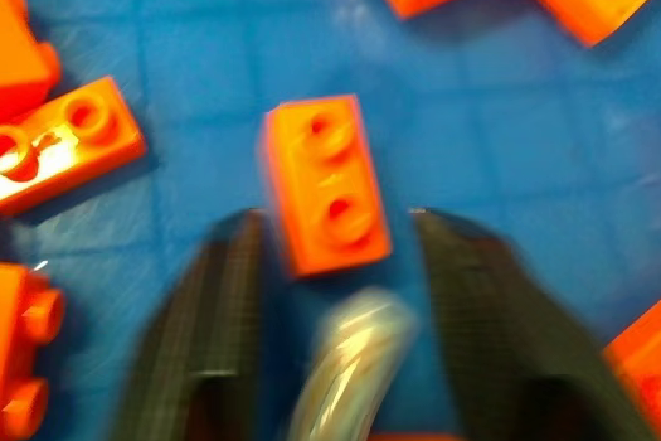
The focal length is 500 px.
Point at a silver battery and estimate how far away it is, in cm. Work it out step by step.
Position in the image: (351, 374)
Edges: (305, 382), (378, 409)
Size in pixels = √((378 − 305)² + (409 − 382)²) = 78 px
Physical size ≈ 1.3 cm
Depth = focal length × physical size / size in pixels = 500 × 1.3 / 78 = 8.3 cm
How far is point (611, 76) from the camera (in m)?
0.124
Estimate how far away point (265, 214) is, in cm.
10.6
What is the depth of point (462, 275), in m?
0.075
